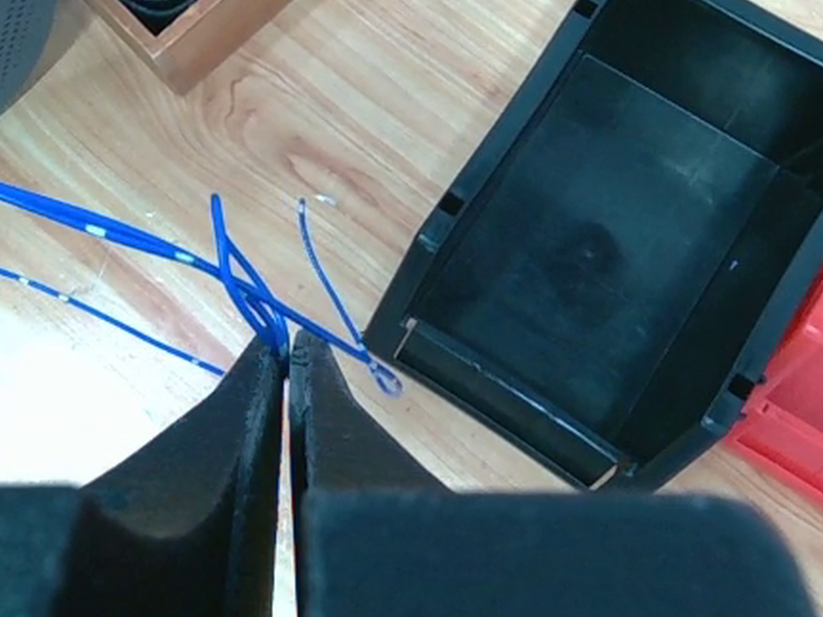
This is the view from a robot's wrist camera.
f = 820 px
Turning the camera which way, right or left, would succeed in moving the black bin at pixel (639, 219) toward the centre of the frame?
right

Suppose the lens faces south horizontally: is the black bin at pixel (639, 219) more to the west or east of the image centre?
west

